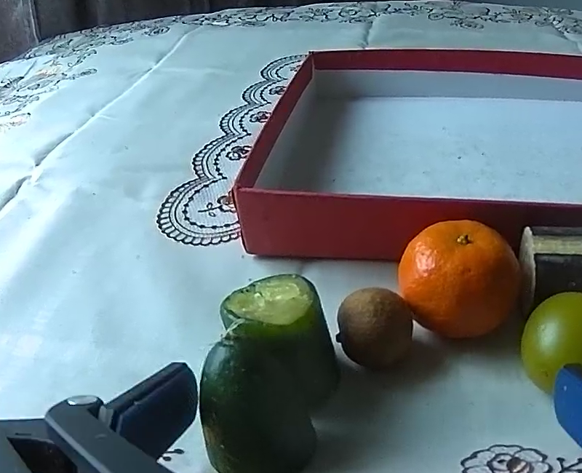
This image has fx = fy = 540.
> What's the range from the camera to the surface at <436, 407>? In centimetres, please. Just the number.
16
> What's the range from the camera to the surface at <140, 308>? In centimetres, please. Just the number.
22
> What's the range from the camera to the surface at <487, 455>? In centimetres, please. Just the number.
14
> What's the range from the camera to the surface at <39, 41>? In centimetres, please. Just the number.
72
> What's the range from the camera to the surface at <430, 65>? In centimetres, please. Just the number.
35
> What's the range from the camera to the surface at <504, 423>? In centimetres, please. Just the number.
15
